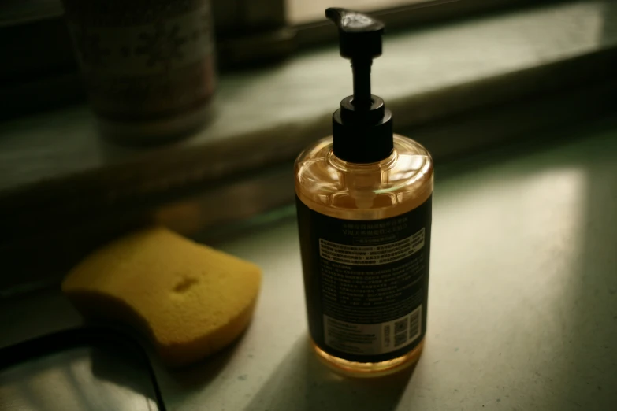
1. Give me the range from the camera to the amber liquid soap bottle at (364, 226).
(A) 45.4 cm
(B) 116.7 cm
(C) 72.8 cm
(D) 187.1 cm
(A) 45.4 cm
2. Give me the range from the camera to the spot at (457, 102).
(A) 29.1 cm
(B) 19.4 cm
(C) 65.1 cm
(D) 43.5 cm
(C) 65.1 cm
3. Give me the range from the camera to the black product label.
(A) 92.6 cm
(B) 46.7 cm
(B) 46.7 cm
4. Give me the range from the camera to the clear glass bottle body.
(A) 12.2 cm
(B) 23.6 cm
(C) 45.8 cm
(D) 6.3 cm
(C) 45.8 cm
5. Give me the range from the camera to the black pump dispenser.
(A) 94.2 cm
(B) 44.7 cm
(B) 44.7 cm
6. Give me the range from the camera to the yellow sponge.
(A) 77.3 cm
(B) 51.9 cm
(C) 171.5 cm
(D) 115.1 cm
(B) 51.9 cm
